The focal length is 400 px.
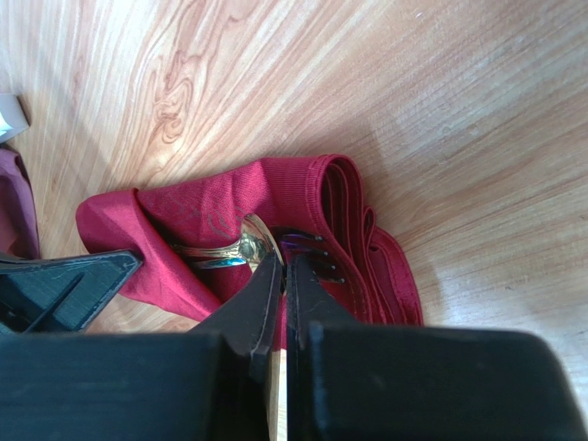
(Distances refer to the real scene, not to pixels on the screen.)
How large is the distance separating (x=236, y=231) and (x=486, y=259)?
109mm

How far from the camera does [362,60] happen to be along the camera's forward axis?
0.124m

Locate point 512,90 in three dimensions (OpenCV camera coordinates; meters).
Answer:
(0.055, -0.033, 0.101)

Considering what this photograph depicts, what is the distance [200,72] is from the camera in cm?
17.6

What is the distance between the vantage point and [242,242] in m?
0.179

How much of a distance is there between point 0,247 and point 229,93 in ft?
1.437

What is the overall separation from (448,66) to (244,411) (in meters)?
0.100

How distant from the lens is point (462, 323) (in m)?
0.135

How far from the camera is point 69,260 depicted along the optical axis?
252mm

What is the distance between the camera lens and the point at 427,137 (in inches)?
4.71

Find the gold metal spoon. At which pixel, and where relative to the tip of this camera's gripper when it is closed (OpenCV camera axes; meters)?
(251, 241), offset (-0.014, -0.008, 0.022)

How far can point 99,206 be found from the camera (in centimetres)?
26.4

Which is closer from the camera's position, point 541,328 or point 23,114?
point 541,328

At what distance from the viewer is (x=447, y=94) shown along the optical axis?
0.366ft

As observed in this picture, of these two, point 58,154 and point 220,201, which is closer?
point 220,201

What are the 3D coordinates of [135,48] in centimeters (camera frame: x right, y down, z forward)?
(-8.3, -9.0, 20.2)

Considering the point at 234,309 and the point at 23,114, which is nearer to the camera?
the point at 234,309

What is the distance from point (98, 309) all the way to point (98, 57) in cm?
15.8
